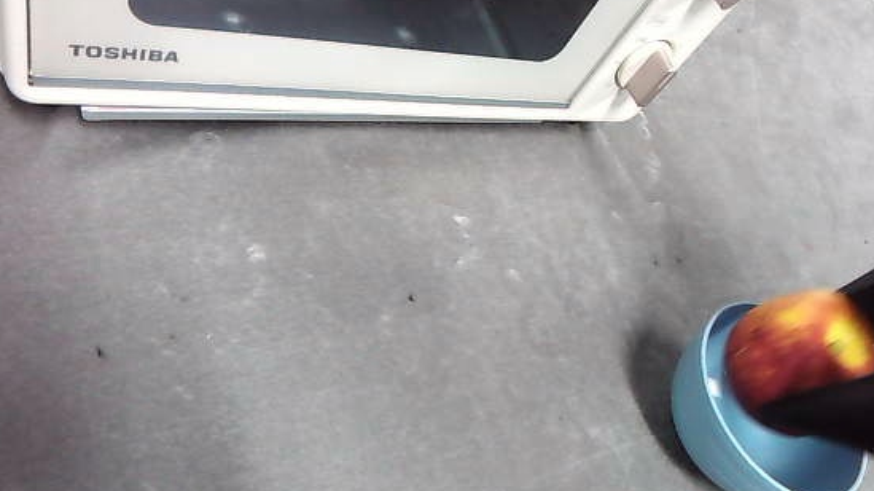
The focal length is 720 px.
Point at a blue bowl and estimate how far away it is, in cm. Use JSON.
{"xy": [749, 474], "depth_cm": 37.1}
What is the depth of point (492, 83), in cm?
42.0
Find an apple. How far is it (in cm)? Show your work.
Pixel: (803, 341)
Edges: (781, 297), (812, 387)
Size in pixels = √((812 − 781)² + (387 − 297)²) = 95 px
Actual size ≈ 4.9 cm
Distance = focal length × actual size / size in pixels = 720 × 4.9 / 95 = 37.1 cm
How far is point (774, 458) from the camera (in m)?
0.441
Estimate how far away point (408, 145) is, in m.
0.436
